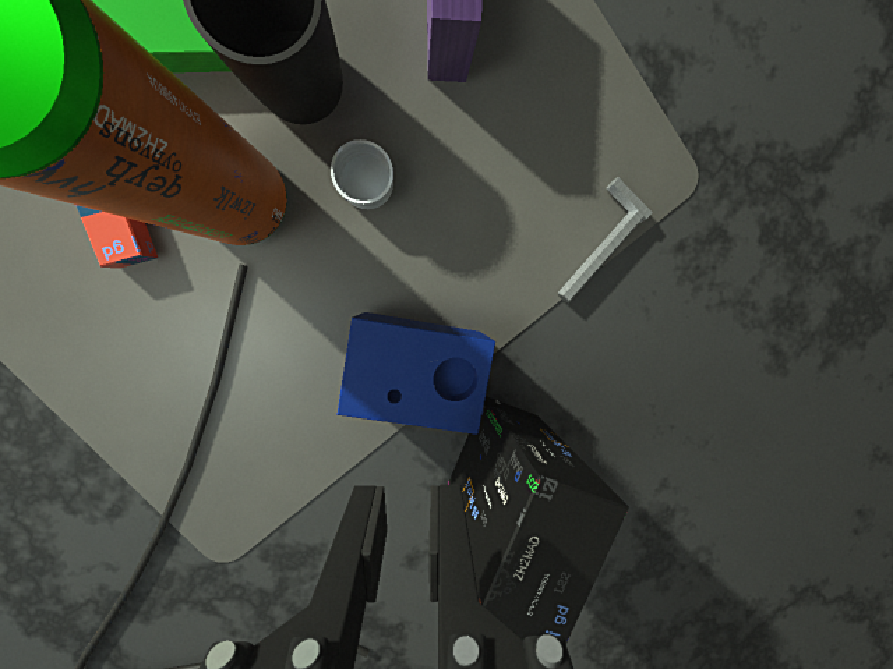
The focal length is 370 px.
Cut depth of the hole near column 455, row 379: 1 cm
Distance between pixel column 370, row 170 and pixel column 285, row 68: 6 cm
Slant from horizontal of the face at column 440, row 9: 1 degree
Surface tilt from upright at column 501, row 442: 0 degrees
